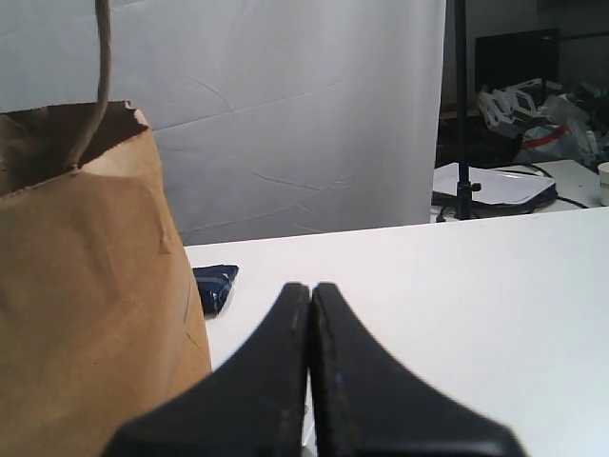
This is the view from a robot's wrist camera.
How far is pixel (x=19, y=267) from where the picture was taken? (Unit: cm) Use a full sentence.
In this image, the depth of pixel (x=19, y=267) is roughly 16.0 centimetres.

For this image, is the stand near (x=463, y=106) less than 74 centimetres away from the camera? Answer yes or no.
No.

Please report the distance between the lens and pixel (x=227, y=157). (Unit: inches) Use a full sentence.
In this image, the depth of pixel (x=227, y=157) is roughly 41.2 inches.

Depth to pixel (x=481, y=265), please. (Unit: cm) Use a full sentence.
Pixel (x=481, y=265) lies at roughly 57.0 centimetres from the camera.

